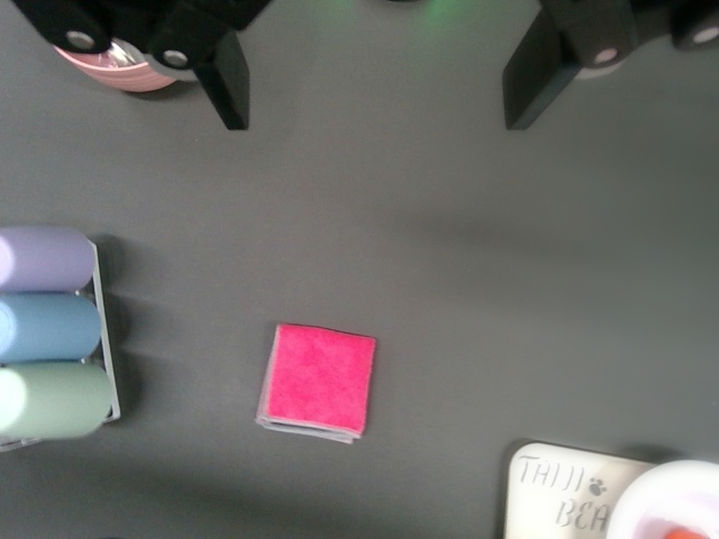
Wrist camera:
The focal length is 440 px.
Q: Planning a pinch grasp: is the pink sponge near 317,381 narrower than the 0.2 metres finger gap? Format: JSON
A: {"result": true}
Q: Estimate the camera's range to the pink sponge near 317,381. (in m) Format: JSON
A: {"result_m": 0.509}
